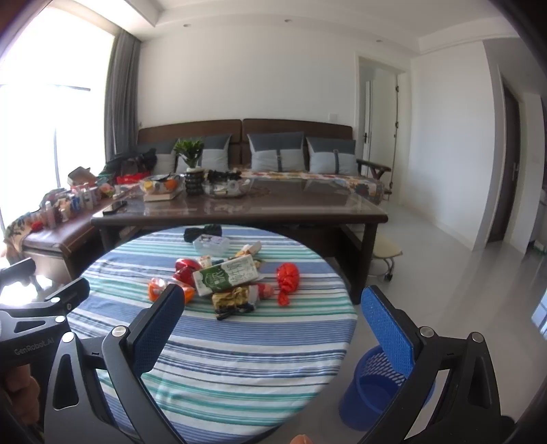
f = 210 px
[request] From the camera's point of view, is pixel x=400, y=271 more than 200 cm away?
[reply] Nope.
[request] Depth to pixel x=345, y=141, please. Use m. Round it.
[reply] 2.11 m.
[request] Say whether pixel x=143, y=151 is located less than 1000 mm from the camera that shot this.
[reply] Nope.
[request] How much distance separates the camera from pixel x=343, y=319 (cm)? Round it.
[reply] 34 cm.
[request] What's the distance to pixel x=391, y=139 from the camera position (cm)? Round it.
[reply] 260 cm.
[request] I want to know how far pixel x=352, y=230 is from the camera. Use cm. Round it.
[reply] 110 cm.
